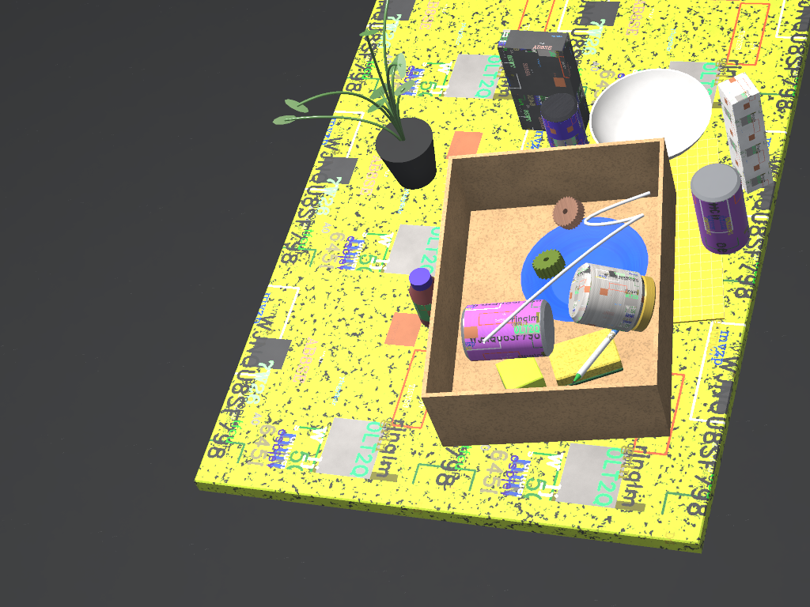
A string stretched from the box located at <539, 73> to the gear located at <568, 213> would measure 22 centimeters.
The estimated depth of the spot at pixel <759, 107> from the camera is 251 centimeters.
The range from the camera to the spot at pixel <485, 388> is 254 centimeters.
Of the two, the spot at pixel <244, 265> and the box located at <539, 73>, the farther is the spot at pixel <244, 265>.
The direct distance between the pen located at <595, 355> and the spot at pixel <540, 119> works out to 45 centimeters.
